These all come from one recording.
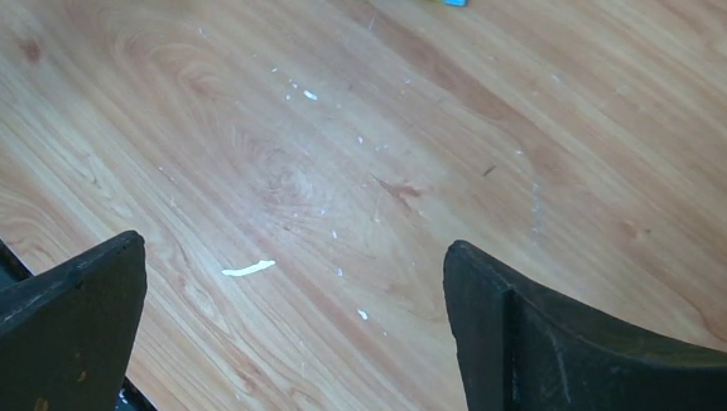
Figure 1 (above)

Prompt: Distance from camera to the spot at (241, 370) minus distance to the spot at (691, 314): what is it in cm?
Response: 4.7

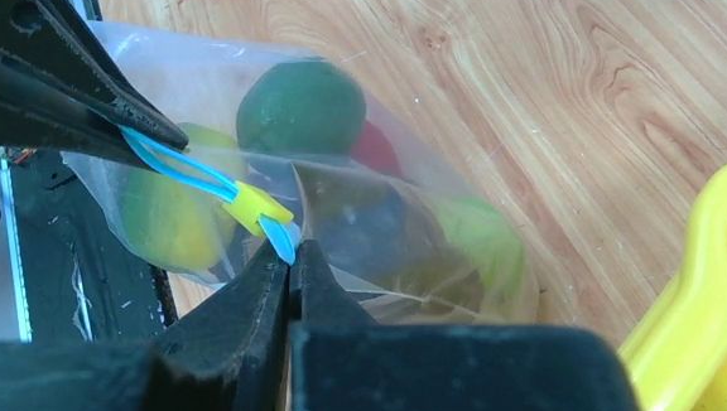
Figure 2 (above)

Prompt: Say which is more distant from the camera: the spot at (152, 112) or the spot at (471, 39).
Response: spot at (471, 39)

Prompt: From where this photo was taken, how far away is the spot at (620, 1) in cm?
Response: 40.9

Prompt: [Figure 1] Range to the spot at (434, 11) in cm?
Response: 28.7

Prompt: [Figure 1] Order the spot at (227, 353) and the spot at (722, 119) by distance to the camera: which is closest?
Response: spot at (722, 119)

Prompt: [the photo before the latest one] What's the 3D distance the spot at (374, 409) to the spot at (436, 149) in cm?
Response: 14.7

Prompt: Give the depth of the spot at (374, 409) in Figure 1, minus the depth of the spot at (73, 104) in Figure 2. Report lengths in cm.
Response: 14.7

